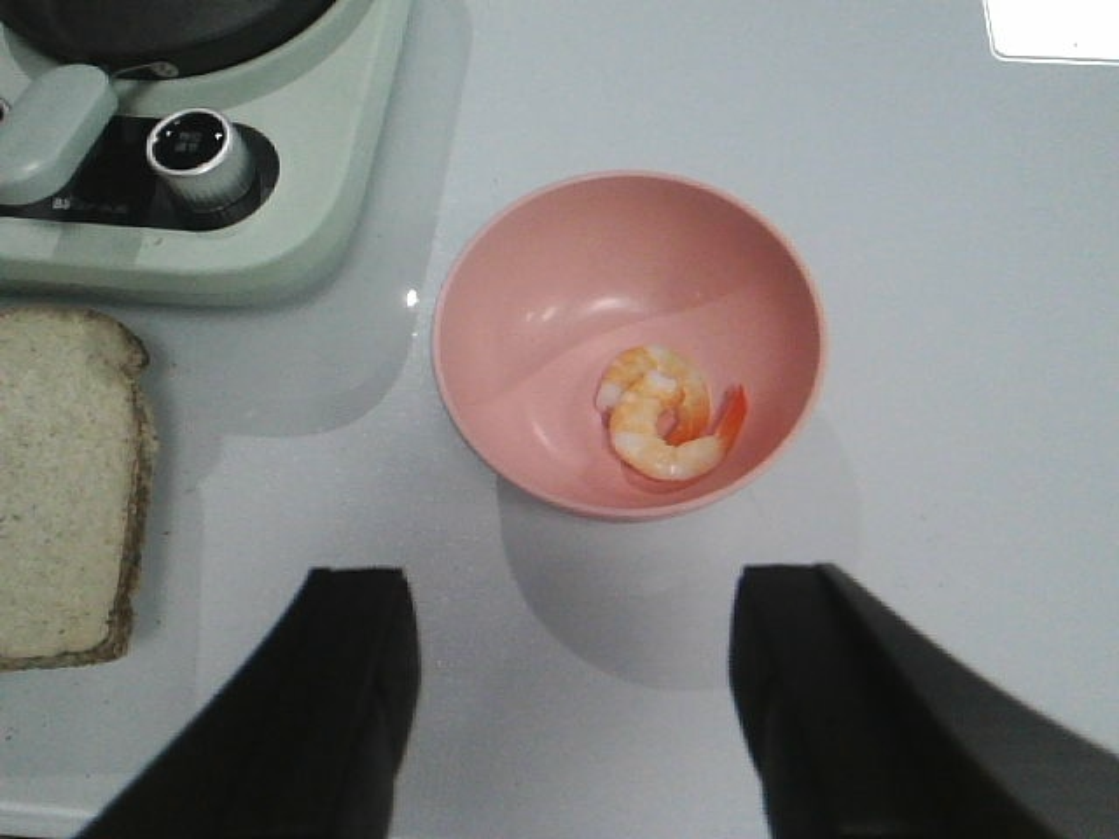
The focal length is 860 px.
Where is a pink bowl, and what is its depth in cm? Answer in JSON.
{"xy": [523, 278], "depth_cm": 33.9}
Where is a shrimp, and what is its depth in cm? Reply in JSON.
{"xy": [665, 413], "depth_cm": 33.3}
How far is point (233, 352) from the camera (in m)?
0.371
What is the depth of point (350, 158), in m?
0.338
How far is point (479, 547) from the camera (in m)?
0.330
